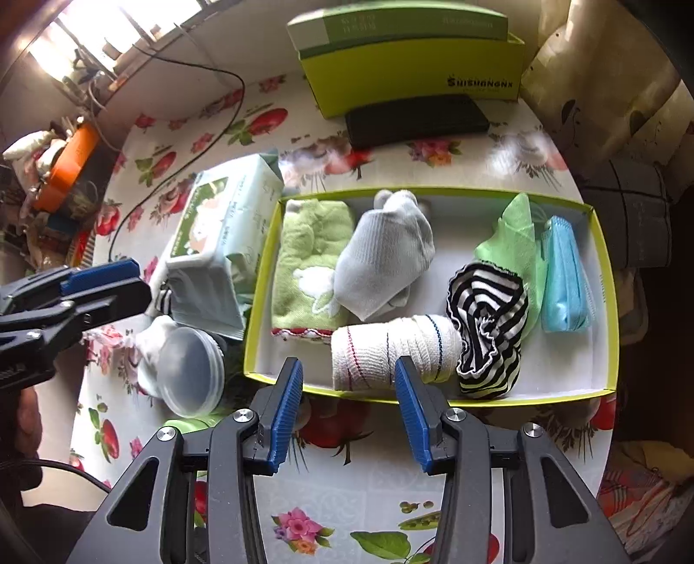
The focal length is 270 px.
In a right-to-left scan of the image, is the blue mask met after or before the midpoint?
A: before B: after
A
To centre the blue mask in the photo, should the camera be panned right or left?
A: left B: right
B
Compared with panning left, does panning the camera right carry less or more chance of the striped cloth @ (488, 321) blocking the middle of the view?
A: more B: less
A
